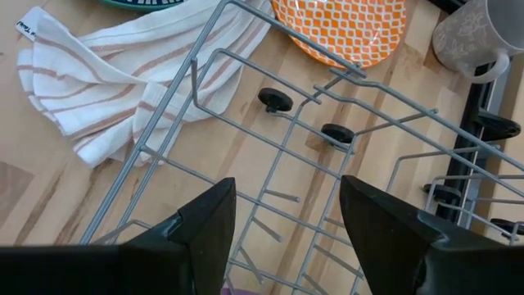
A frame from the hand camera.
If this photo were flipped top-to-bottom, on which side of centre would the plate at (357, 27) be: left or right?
Right
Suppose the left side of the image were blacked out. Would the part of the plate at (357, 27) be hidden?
No
